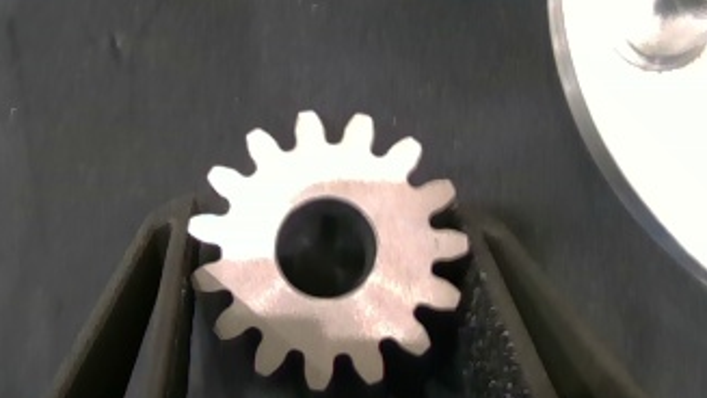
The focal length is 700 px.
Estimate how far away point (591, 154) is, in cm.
12.7
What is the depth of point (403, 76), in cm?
13.1
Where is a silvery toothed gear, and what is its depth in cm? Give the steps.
Location: (375, 241)
Edge pixels: (221, 257), (465, 236)
Span in the image = sqrt((465 - 221)**2 + (257 - 236)**2) = 245 px
True span ~ 3.9 cm
Depth = focal length * true span / span in the image = 700 * 3.9 / 245 = 11.1 cm
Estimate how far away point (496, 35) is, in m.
0.130
